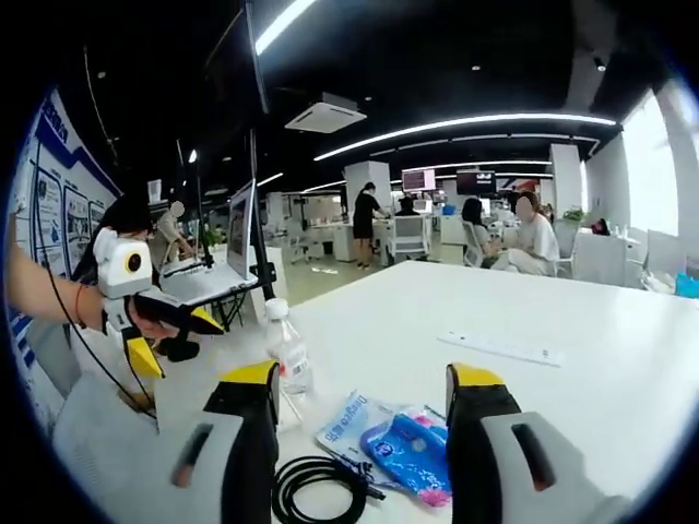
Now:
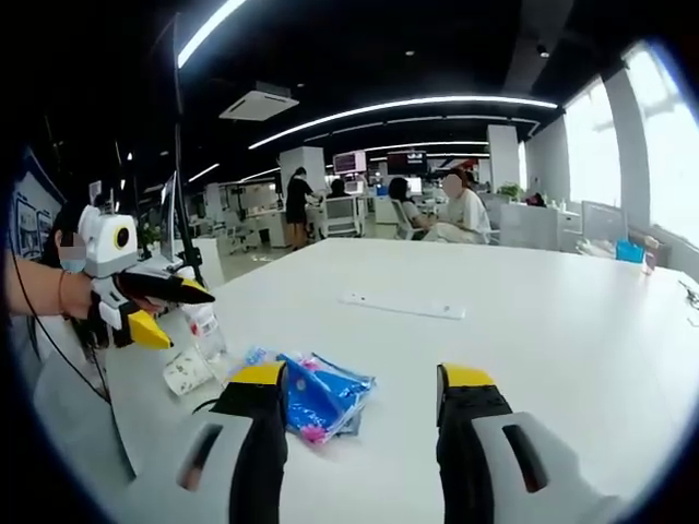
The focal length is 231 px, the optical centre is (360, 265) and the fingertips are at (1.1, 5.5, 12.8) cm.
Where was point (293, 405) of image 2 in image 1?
[406, 465]
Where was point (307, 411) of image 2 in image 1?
[425, 472]
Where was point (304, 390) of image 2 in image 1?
[422, 451]
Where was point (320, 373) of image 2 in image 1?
[438, 431]
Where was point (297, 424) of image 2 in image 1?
[413, 486]
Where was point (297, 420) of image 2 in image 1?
[413, 483]
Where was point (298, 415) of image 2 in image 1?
[414, 477]
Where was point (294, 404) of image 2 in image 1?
[408, 464]
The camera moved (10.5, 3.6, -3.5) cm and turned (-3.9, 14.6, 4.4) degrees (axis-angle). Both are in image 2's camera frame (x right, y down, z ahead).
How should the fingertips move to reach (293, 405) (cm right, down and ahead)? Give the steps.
Same point in image 1: (406, 465)
Lens distortion: too large to triangulate
Depth ≈ 24.1 cm
Right of the camera ≈ -8.5 cm
Down from the camera ≈ 17.6 cm
From the fingertips = (right, down, depth) − fingertips = (-8.5, 17.6, 24.1) − (1.1, 5.5, 12.8) = (-9.6, 12.1, 11.3) cm
Between the fingers? no
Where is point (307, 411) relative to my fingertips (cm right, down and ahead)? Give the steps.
Same point in image 1: (425, 472)
Lens distortion: too large to triangulate
Depth ≈ 23.0 cm
Right of the camera ≈ -6.4 cm
Down from the camera ≈ 17.4 cm
From the fingertips = (right, down, depth) − fingertips = (-6.4, 17.4, 23.0) − (1.1, 5.5, 12.8) = (-7.5, 11.9, 10.2) cm
Between the fingers? no
